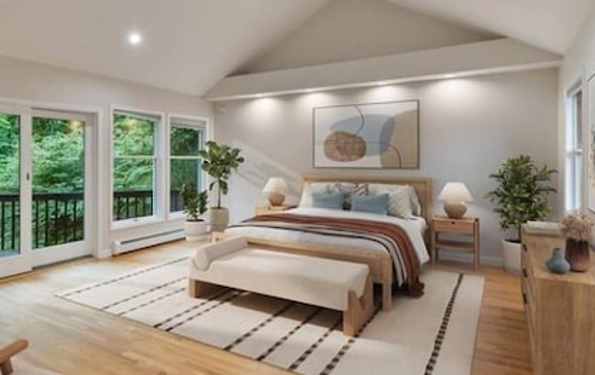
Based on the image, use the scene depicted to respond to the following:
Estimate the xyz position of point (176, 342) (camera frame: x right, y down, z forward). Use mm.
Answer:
(-873, 1105, 2808)

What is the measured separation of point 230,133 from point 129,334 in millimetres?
4554

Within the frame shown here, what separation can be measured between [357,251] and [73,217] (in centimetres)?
375

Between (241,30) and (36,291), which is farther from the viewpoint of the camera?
(241,30)

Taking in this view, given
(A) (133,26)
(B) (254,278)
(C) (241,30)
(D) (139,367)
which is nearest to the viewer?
(D) (139,367)

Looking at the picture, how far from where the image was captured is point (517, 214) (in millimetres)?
4690

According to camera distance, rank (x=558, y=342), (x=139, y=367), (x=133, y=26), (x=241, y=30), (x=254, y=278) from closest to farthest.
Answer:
(x=558, y=342)
(x=139, y=367)
(x=254, y=278)
(x=133, y=26)
(x=241, y=30)

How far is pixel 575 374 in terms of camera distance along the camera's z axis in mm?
2086

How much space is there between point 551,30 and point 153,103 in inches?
194

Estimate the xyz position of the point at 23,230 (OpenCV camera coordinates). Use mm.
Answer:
(-3149, 491, 4324)

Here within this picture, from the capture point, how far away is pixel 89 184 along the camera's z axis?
5.11m

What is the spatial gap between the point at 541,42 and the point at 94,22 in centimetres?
469

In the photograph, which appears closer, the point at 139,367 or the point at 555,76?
the point at 139,367

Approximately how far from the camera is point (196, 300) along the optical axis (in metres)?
3.64

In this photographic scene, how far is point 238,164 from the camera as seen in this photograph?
6808 mm

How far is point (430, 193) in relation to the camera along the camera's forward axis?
216 inches

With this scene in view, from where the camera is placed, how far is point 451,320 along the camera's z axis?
11.1 ft

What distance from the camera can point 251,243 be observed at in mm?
4138

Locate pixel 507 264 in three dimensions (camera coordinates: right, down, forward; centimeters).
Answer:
(241, 89, 492)

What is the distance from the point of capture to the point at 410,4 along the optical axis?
5.19 meters

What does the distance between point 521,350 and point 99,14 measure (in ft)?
15.7

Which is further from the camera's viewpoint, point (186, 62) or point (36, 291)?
point (186, 62)

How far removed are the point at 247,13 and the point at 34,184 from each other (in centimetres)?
347
